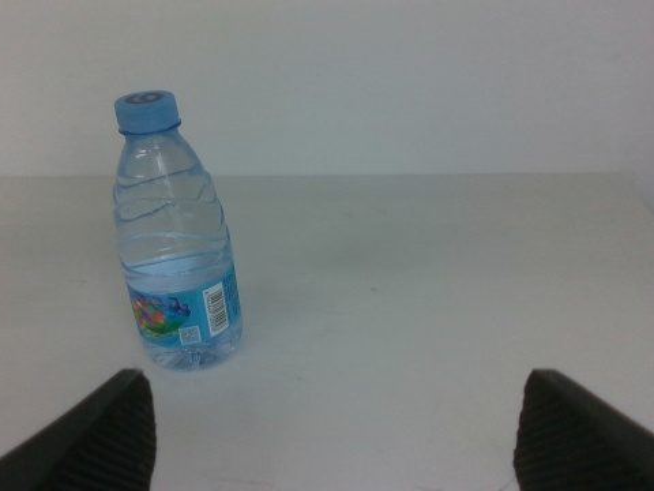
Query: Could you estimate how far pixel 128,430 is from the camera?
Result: 10.2 cm.
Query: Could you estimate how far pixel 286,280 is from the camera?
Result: 47.2 cm.
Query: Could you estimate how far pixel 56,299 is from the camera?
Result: 46.1 cm.
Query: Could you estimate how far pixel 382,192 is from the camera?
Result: 60.2 cm.
